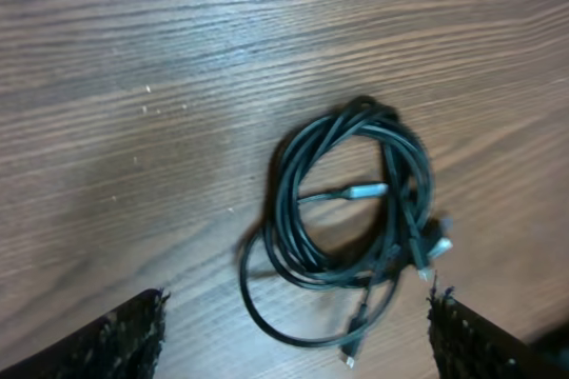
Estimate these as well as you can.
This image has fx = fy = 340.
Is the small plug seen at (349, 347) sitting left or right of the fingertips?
right

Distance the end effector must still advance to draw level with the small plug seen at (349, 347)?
around 108 millimeters

